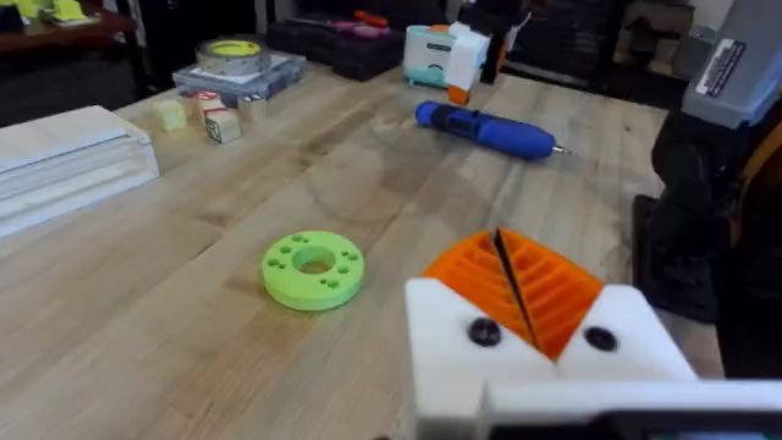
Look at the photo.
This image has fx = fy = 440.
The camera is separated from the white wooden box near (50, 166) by 44.2 cm.
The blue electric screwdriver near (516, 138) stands 4.0 cm high.
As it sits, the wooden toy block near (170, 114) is 3.1 cm tall.
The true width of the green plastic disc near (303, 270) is 8.8 cm.
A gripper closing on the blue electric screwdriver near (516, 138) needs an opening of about 4.4 cm.
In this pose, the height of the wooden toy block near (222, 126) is 3.2 cm.
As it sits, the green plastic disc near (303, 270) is 2.0 cm tall.
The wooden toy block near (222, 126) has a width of 4.1 cm.
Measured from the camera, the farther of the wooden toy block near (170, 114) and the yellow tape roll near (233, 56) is the yellow tape roll.
